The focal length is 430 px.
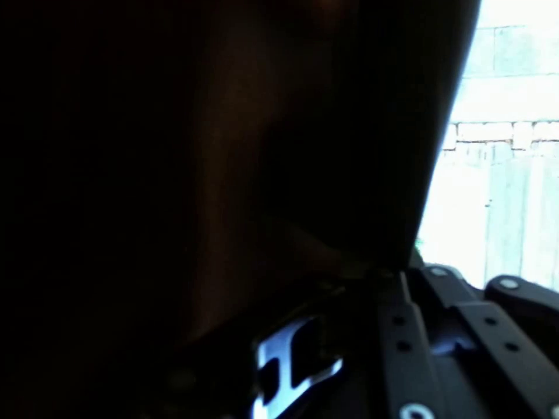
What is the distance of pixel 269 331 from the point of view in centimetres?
10.0

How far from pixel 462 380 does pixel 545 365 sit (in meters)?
0.016

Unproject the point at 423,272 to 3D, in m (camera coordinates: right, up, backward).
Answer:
(0.044, -0.019, -0.128)

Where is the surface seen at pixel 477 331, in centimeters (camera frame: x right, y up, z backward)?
(4.3, -2.7, -9.1)

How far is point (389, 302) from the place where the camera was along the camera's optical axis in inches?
4.11

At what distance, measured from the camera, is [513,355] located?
0.271 feet

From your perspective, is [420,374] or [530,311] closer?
[420,374]

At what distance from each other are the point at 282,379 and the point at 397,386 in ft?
0.134

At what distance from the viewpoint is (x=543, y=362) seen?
0.261 feet

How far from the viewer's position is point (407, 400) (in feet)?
0.229

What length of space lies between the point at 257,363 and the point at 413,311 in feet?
0.126

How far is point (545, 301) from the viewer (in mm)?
108

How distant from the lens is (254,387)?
0.296ft

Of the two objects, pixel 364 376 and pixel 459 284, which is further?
pixel 459 284

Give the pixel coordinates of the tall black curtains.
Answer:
[385, 146]

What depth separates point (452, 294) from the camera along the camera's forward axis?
11.4 centimetres

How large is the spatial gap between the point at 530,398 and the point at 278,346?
54 mm

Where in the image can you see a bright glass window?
(536, 192)
